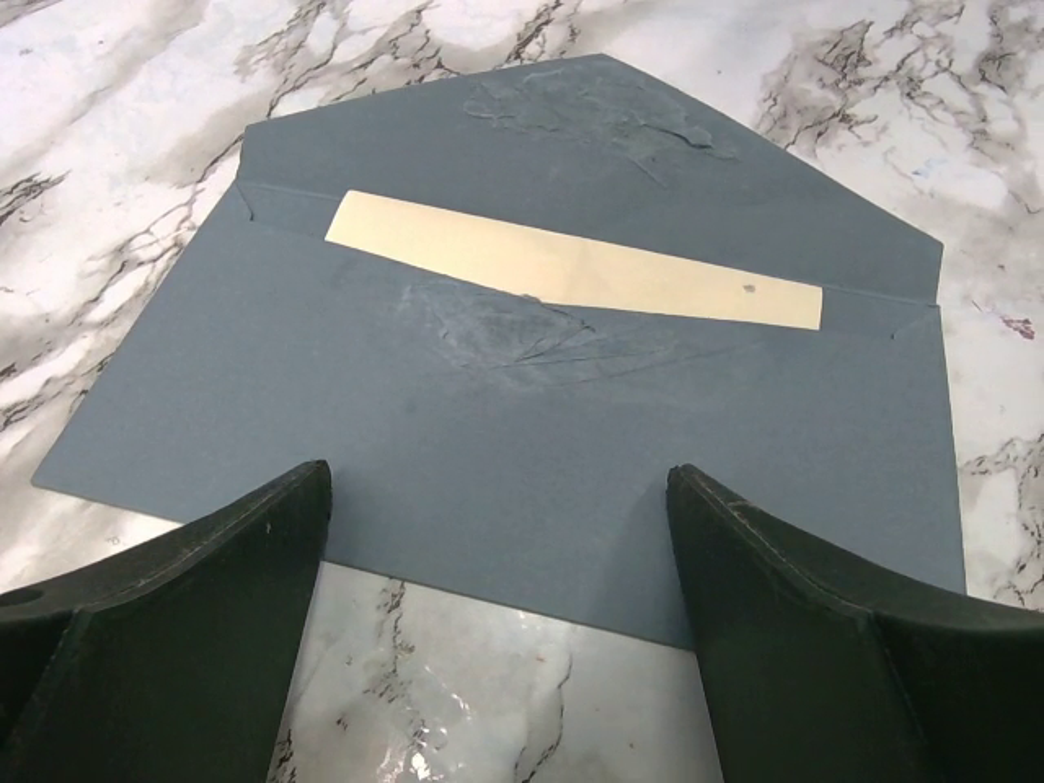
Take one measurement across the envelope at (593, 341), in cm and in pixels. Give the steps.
Real size ≈ 21.9 cm
Opposite edges: (194, 238), (949, 433)
Apparent size = √((949 - 194)² + (433 - 238)²) = 780 px
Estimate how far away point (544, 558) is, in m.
0.145
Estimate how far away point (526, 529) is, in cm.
14.8
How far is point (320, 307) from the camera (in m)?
0.179
